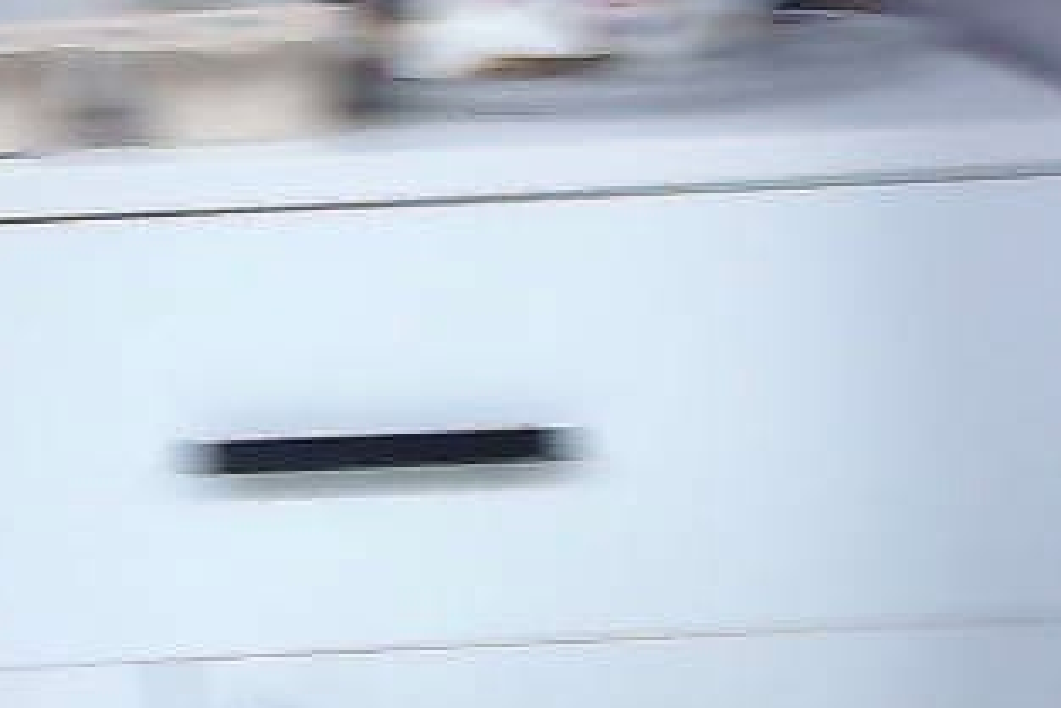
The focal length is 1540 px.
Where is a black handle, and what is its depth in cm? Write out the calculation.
Position in the image: (381, 452)
Endpoints: (188, 464), (577, 445)
Span in pixels = √((577 − 188)² + (464 − 445)²) = 389 px
True span ≈ 15.9 cm
Distance = focal length × true span ÷ span in pixels = 1540 × 15.9 ÷ 389 = 62.9 cm
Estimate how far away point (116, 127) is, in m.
0.631
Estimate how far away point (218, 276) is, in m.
0.606
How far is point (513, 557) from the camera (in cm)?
64.4
